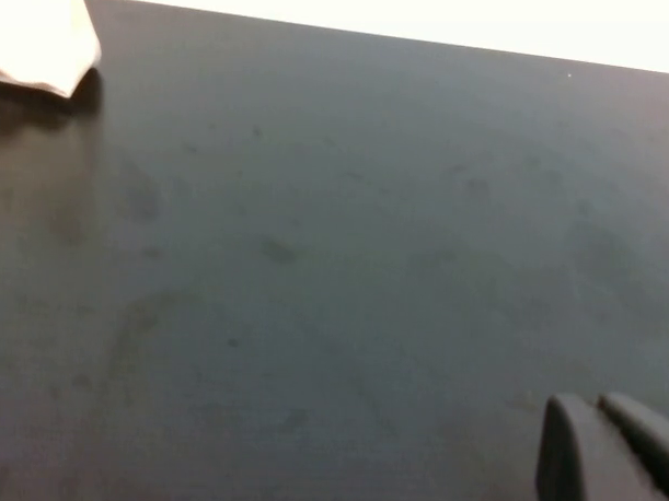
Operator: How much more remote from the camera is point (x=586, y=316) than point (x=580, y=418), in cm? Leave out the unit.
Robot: 26.4
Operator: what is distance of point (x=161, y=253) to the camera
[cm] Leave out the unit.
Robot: 33.5
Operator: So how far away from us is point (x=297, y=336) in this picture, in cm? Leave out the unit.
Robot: 31.4
